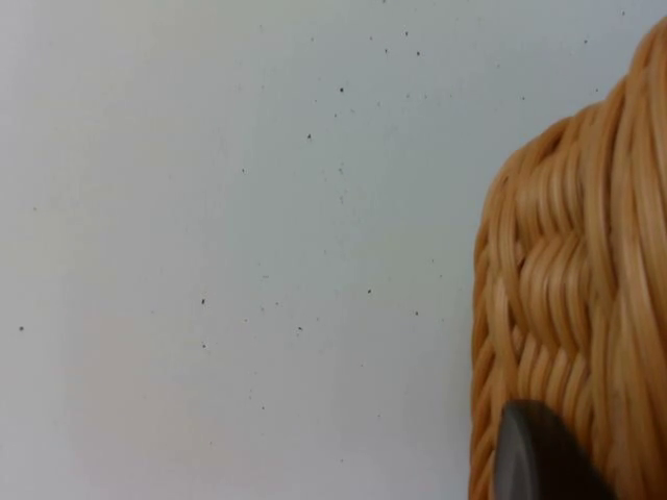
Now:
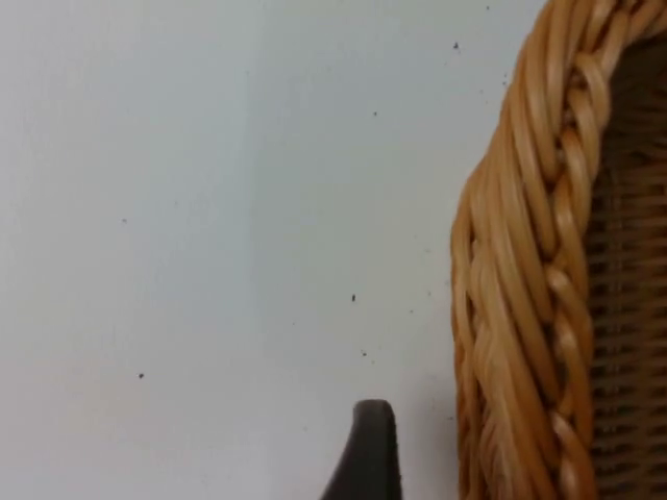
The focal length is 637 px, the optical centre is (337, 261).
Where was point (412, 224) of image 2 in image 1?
[257, 255]
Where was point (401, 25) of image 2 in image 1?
[272, 113]
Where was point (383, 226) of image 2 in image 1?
[234, 252]
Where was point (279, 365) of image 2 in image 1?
[134, 341]
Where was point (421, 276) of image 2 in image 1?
[257, 295]
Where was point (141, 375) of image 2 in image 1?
[21, 329]
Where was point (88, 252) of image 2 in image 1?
[0, 226]
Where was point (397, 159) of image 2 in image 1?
[254, 206]
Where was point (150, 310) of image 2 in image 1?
[40, 280]
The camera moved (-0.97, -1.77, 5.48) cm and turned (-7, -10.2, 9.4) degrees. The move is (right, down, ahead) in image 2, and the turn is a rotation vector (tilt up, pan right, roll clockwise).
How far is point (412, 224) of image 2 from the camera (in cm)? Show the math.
In image 1: (257, 255)
Lens distortion: small
Without the rotation = (257, 255) rotated by (7, 10.2, -9.4) degrees = (364, 181)
Shift in x = 364 - 412 = -48 px
Pixels from centre = 364 - 337 = 27 px
Depth = (focal length * move right - pixels from centre * move ahead) / shift = (637 * (-0.97) - 27 * 5.48) / (-48) = (-617.89 - 147.96) / (-48) = -765.85 / (-48) = 16.0 cm
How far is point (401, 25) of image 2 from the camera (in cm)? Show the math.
In image 1: (272, 113)
Lens distortion: small
Without the rotation = (272, 113) rotated by (7, 10.2, -9.4) degrees = (354, 33)
Shift in x = 354 - 401 = -47 px
Pixels from centre = 354 - 337 = 17 px
Depth = (focal length * move right - pixels from centre * move ahead) / shift = (637 * (-0.97) - 17 * 5.48) / (-47) = (-617.89 - 93.16) / (-47) = -711.05 / (-47) = 15.1 cm
